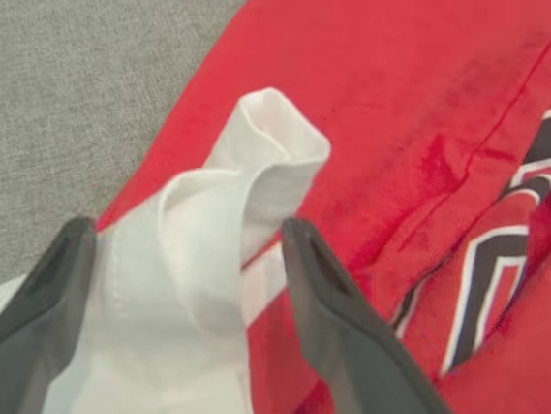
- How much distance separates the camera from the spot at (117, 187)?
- 14.1 centimeters
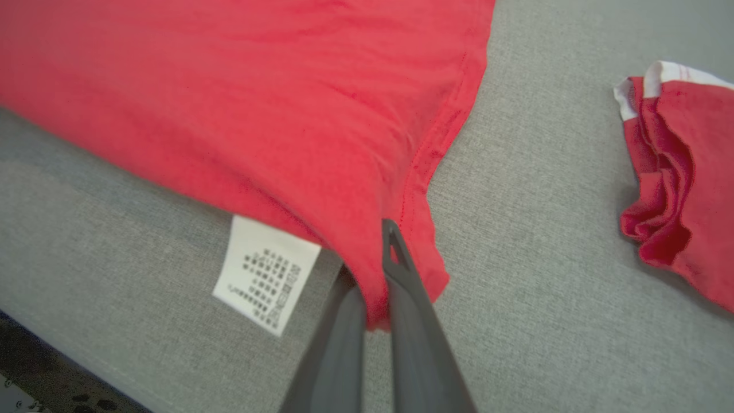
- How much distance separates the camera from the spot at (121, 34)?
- 17.5 centimeters
